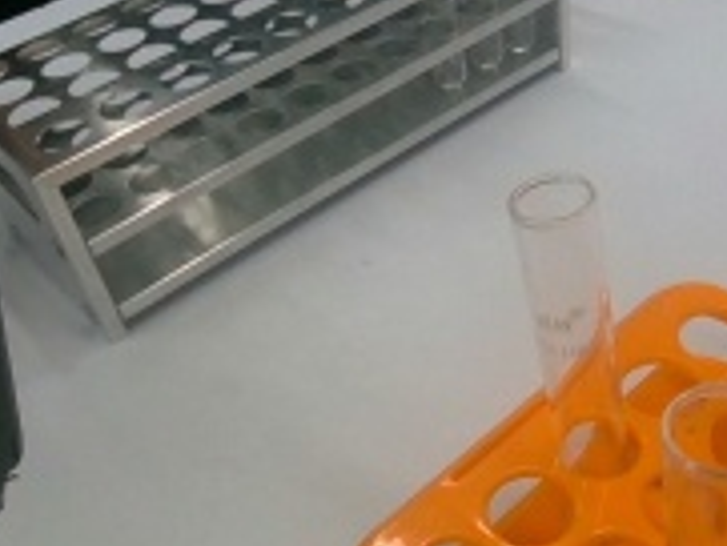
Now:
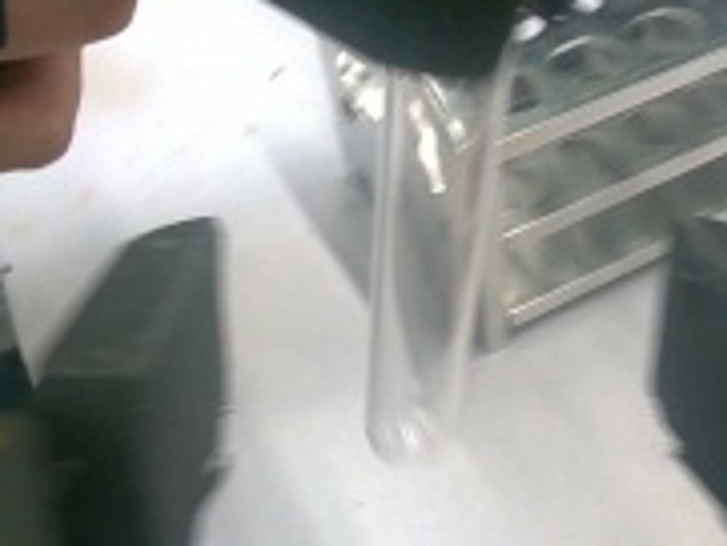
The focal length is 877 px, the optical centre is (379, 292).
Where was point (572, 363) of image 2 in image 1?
[176, 337]
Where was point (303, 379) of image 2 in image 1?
out of view
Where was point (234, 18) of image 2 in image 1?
out of view
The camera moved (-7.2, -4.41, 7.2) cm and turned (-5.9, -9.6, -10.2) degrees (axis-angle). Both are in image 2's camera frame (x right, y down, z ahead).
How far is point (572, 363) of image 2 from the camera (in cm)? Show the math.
In image 1: (176, 337)
Lens distortion: small
Corrected for the turn = (176, 337) rotated by (5.9, 9.6, 10.2) degrees = (329, 224)
Parallax in x = 329 − 572 = -243 px
Pixels from centre = 329 − 379 = -50 px
Depth = (focal length × move right − pixels from centre × move ahead) / parallax = (877 × (-7.2) − (-50) × 7.2) / (-243) = (-6314.4 − (-360)) / (-243) = -5954.4 / (-243) = 24.5 cm
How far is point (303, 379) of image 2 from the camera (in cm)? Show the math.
In image 1: out of view, so can't triangulate
Depth by eye ≈ 25.5 cm
